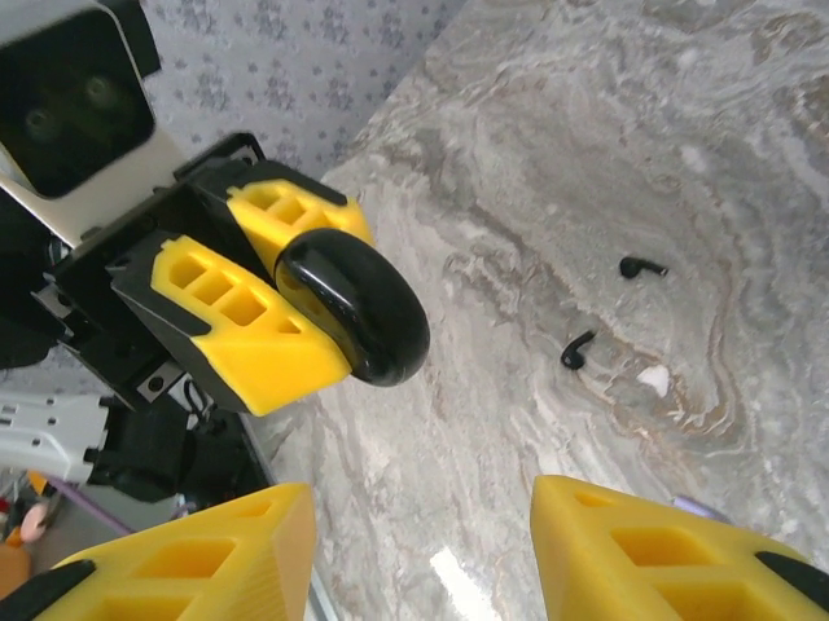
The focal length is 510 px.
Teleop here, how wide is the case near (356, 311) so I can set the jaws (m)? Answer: 0.025 m.
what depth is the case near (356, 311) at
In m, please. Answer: 0.124 m.
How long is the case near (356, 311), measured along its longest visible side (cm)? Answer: 4.6 cm.
